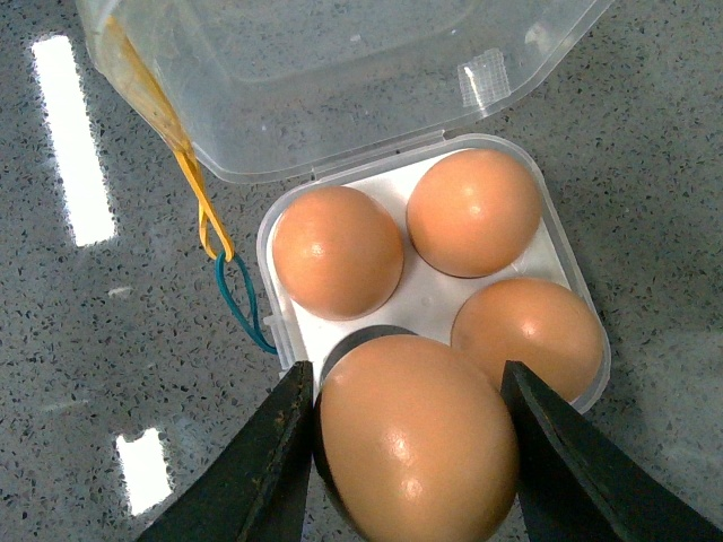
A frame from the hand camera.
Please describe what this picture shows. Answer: A dark two-fingered gripper holds a brown egg above an open clear plastic container with three more eggs inside, set on a speckled grey surface.
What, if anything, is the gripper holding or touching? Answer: A brown egg
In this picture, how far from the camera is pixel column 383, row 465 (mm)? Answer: 77
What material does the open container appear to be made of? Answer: Clear plastic
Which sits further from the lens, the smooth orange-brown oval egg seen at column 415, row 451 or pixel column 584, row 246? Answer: pixel column 584, row 246
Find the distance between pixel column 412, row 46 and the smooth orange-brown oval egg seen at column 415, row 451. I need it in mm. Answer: 196
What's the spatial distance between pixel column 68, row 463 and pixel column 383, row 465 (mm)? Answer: 159
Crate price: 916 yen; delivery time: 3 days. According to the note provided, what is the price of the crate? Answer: The price of the crate is 916 yen.
